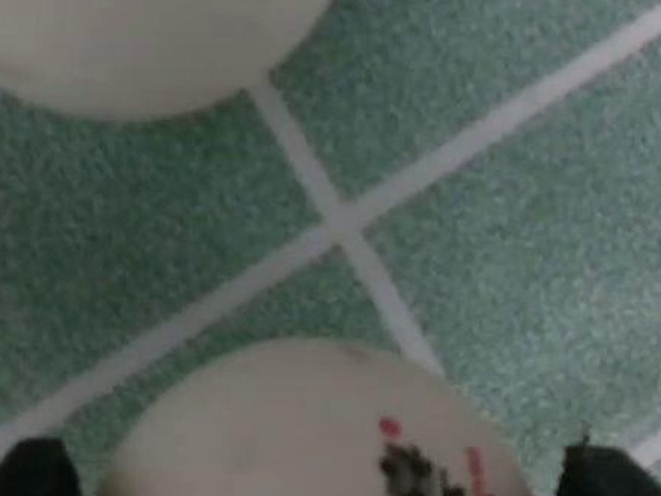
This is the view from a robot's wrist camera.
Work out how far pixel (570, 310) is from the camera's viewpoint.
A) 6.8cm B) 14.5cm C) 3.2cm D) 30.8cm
B

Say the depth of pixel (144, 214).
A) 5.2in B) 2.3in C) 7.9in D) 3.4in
A

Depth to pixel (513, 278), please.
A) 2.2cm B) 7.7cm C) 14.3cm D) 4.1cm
C

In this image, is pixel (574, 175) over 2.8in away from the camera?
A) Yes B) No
A

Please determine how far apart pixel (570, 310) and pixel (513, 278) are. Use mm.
7mm

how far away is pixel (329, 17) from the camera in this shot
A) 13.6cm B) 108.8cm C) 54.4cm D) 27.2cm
A

